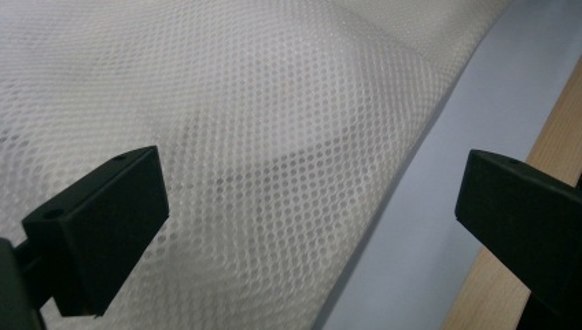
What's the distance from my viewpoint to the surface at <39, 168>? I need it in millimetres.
124 millimetres
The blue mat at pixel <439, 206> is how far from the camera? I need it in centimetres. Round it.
15 centimetres
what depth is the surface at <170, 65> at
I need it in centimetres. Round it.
16 centimetres
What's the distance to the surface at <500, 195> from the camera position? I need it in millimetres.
78 millimetres
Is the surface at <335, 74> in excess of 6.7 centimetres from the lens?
yes
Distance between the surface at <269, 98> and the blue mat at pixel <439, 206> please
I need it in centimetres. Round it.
10 centimetres
